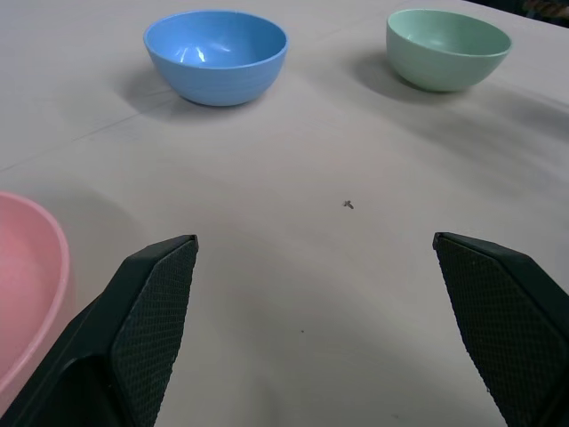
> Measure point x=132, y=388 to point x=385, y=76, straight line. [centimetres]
approximately 41.4 centimetres
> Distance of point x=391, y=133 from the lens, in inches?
approximately 12.7 inches
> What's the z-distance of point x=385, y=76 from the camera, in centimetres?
approximately 40.1 centimetres
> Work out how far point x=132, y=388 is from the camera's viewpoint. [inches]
approximately 2.4 inches
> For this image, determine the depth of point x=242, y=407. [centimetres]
approximately 16.1 centimetres
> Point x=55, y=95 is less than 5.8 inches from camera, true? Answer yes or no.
no
